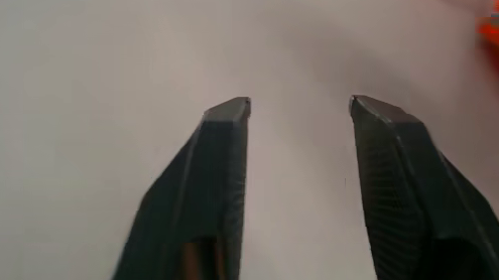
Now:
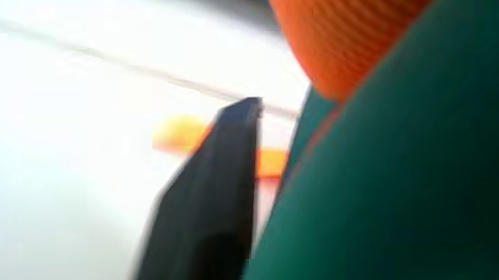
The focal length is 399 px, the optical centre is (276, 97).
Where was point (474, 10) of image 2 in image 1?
out of view
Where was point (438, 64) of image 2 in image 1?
out of view
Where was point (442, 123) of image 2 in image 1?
out of view
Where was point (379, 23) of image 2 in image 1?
out of view
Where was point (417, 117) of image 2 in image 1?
out of view
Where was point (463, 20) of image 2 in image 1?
out of view
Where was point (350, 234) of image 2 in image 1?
out of view
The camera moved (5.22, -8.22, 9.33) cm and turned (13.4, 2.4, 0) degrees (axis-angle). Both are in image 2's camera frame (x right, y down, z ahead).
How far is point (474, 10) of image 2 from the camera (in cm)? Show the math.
In image 1: out of view, so can't triangulate
Estimated depth ≈ 4.9 cm
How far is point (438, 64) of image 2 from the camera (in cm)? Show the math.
In image 1: out of view, so can't triangulate
Estimated depth ≈ 5.0 cm
